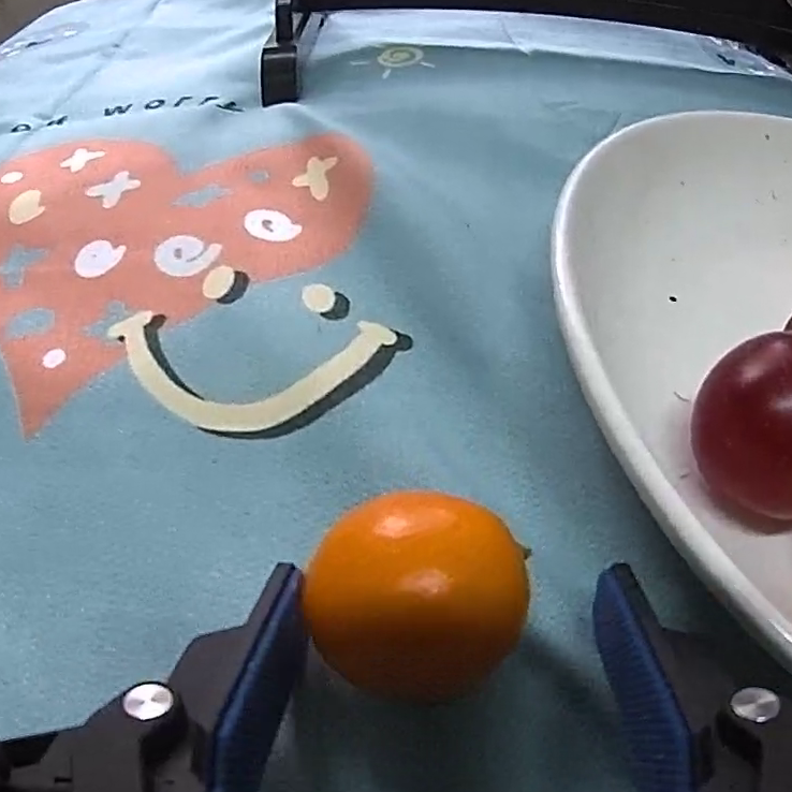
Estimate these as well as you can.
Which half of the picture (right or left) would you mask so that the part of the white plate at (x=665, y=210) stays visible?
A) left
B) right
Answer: A
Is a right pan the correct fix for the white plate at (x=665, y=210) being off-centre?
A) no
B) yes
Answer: B
